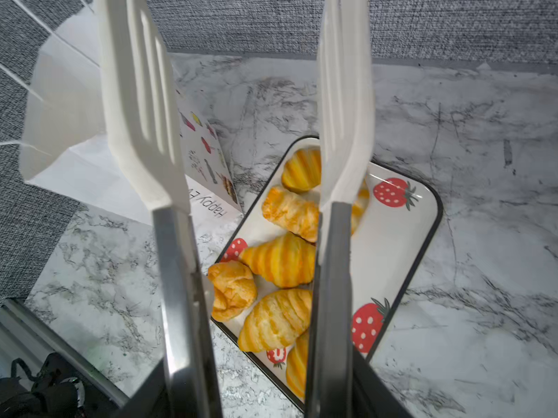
**State the position of the croissant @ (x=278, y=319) relative to the fingertips of the gripper as x, y, z values in centimeters, with the camera axes being x right, y down, z forward.**
(1.1, 9.7, 22.3)

